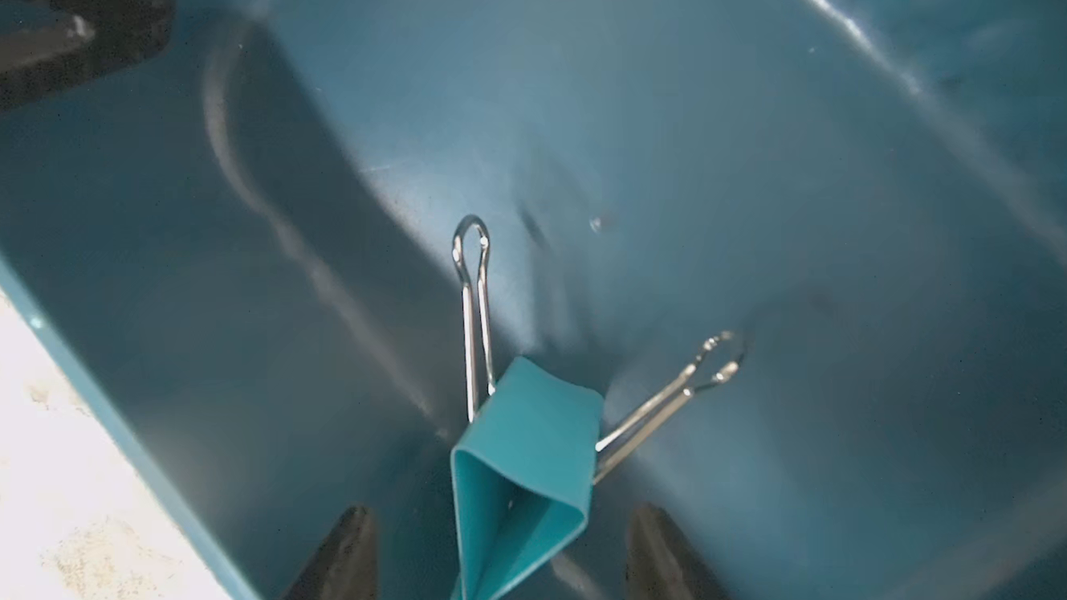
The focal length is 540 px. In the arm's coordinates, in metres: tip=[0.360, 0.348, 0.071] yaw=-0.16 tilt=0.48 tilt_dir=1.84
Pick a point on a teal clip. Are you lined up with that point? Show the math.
Teal clip: at (527, 422)
Going straight down, the gripper lands at: (544, 423)
Gap right in the picture ≈ 0.000 m
Gap up in the picture ≈ 0.009 m
Picture right, in the arm's axes = (cos(yaw), sin(yaw)) = (cos(-0.16), sin(-0.16)) = (0.987, -0.159)
Picture up, in the arm's axes = (-sin(yaw), cos(yaw)) = (0.159, 0.987)
Move = gap right * picture right + gap up * picture up = 0.000 * (0.987, -0.159) + 0.009 * (0.159, 0.987) = (0.001, 0.009) m
New position = tip + move = (0.360, 0.348) + (0.001, 0.009) = (0.361, 0.357) m
Length of the move = sqrt(0.001^2 + 0.009^2) = 0.009 m
Lined up (within 0.02 m)? 0.009 < 0.02, so yes
